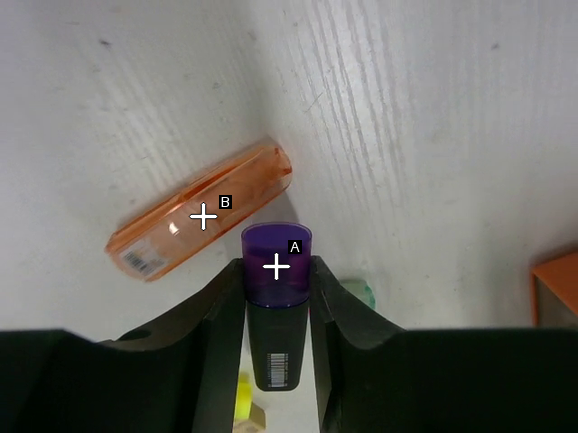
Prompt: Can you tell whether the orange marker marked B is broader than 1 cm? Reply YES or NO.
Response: YES.

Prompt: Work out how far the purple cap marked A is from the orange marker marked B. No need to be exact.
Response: 4 cm.

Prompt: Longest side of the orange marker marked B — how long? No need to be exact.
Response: 8 cm.

